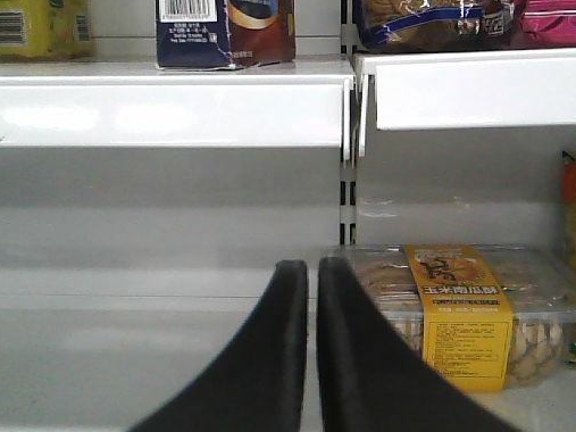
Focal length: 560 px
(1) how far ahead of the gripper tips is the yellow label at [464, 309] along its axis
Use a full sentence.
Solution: Looking down the gripper's axis, the fingertips are behind the yellow label at [464, 309] by 0.286 m.
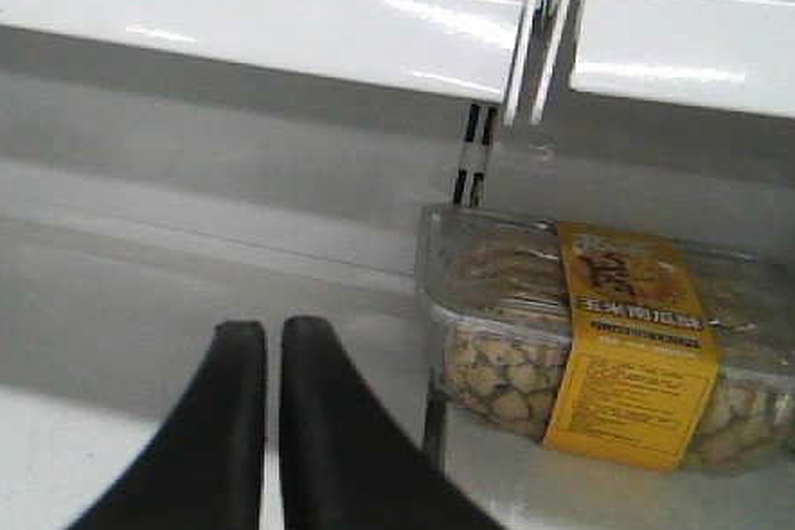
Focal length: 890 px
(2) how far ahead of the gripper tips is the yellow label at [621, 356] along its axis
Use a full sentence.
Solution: Looking down the gripper's axis, the fingertips are behind the yellow label at [621, 356] by 0.295 m.
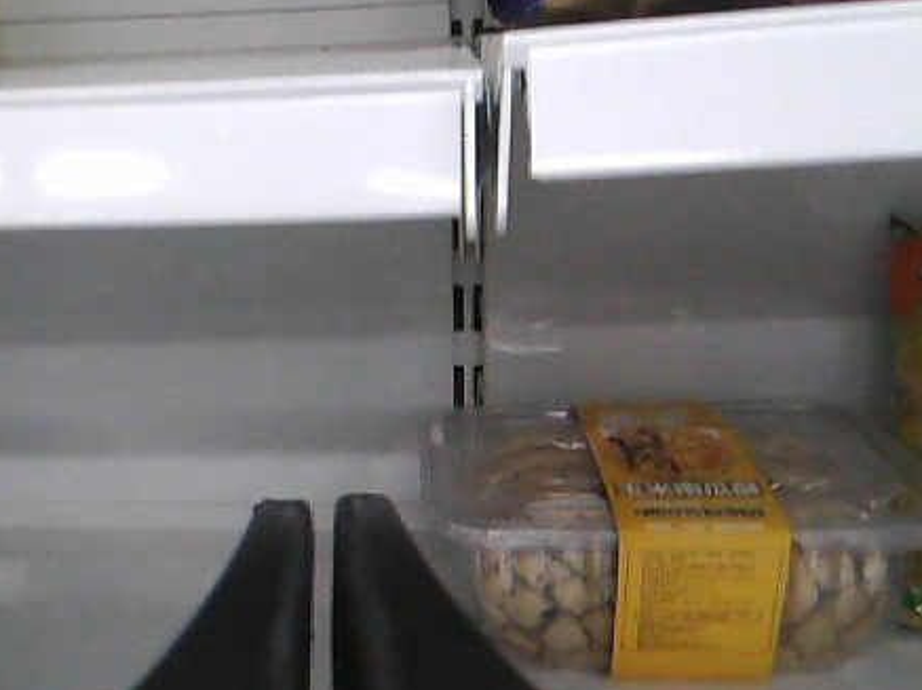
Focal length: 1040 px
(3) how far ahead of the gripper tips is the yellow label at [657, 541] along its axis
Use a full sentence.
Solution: Looking down the gripper's axis, the fingertips are behind the yellow label at [657, 541] by 0.285 m.
